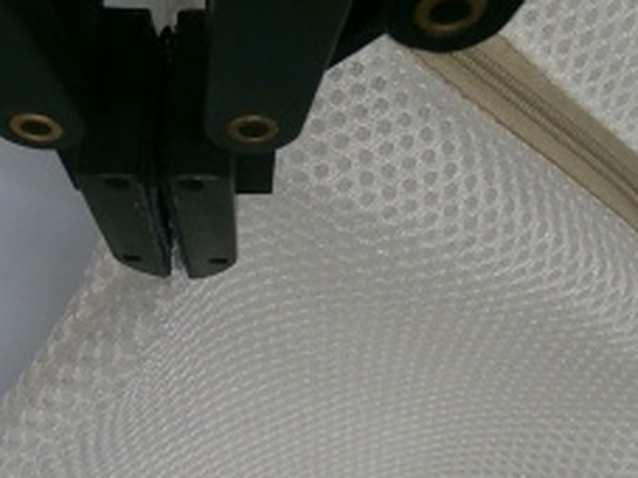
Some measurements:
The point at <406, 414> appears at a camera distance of 0.206 m.
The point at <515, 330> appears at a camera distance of 0.183 m.
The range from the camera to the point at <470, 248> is 0.148 m.
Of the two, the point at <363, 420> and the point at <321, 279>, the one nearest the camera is the point at <321, 279>.
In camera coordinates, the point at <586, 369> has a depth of 0.197 m.
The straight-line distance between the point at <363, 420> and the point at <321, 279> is 0.064 m.
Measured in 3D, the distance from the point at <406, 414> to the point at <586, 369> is 0.056 m.
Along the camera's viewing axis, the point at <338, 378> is 0.190 m out.
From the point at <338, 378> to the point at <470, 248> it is 0.065 m.
